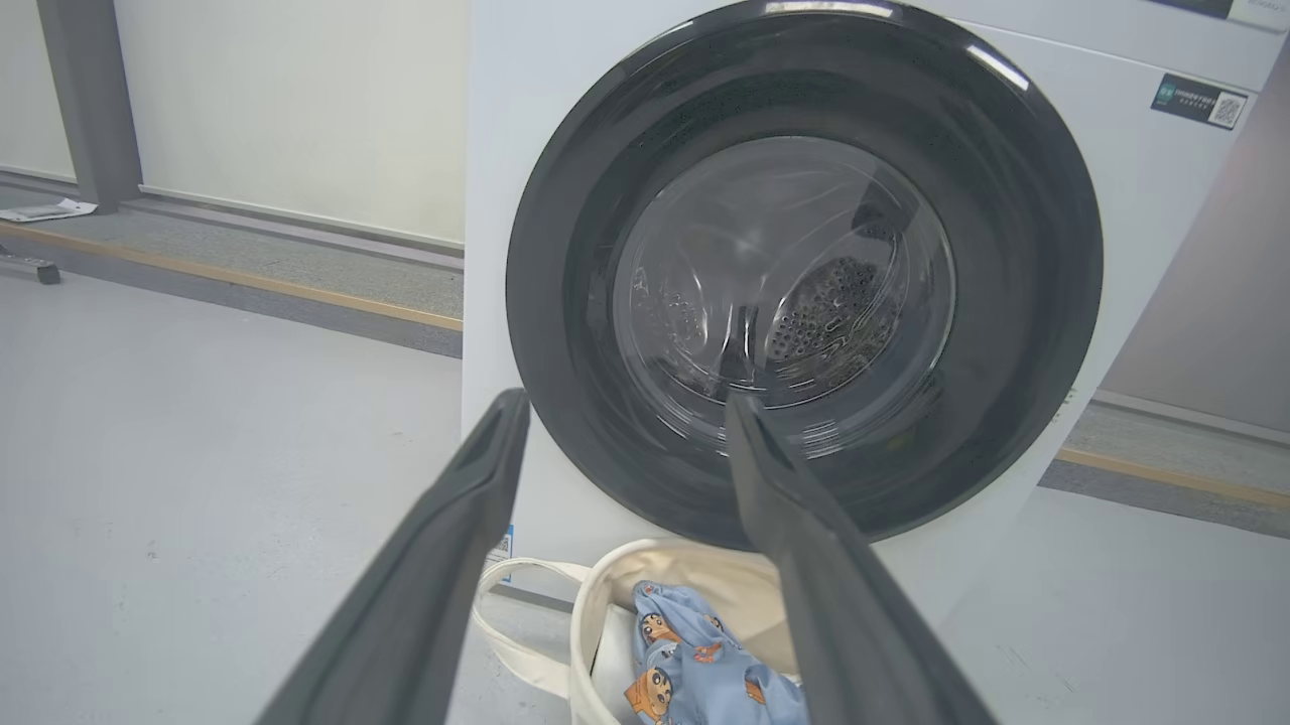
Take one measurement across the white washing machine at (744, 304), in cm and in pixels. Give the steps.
Actual size: about 62.2 cm
Edges: (465, 300), (1139, 312)
Size in the image = sqrt((1139 - 465)^2 + (312 - 300)^2) = 674 px
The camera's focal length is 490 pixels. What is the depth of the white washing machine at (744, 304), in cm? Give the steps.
Depth = focal length * actual size / size in the image = 490 * 62.2 / 674 = 45.2 cm
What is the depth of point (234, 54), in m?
1.286
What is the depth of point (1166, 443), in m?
1.216
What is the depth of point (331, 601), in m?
0.625
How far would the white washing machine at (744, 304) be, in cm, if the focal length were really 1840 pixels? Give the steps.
Depth = focal length * actual size / size in the image = 1840 * 62.2 / 674 = 169.8 cm
